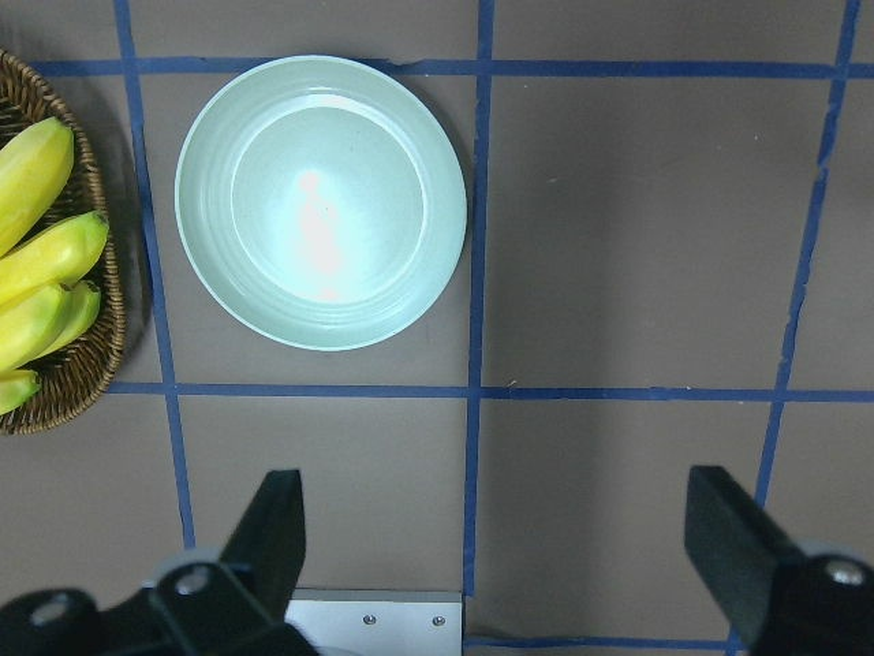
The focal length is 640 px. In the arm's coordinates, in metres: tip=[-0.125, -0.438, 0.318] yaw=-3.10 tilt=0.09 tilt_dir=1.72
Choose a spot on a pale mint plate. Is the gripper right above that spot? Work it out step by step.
Pale mint plate: pixel (322, 204)
Going straight down, the gripper lands at: (468, 252)
Error right in the picture ≈ -0.103 m
Error up in the picture ≈ 0.037 m
Picture right, in the arm's axes = (cos(yaw), sin(yaw)) = (cos(-3.10), sin(-3.10)) = (-0.999, -0.042)
Picture up, in the arm's axes = (-sin(yaw), cos(yaw)) = (0.042, -0.999)
Move = error right · picture right + error up · picture up = -0.103 · (-0.999, -0.042) + 0.037 · (0.042, -0.999) = (0.104, -0.033) m
Goal = tip + move = (-0.125, -0.438) + (0.104, -0.033) = (-0.021, -0.471) m
Distance to move = √(0.104² + (-0.033)²) = 0.109 m
Lined up (within 0.02 m)? 0.109 ≥ 0.02, so no
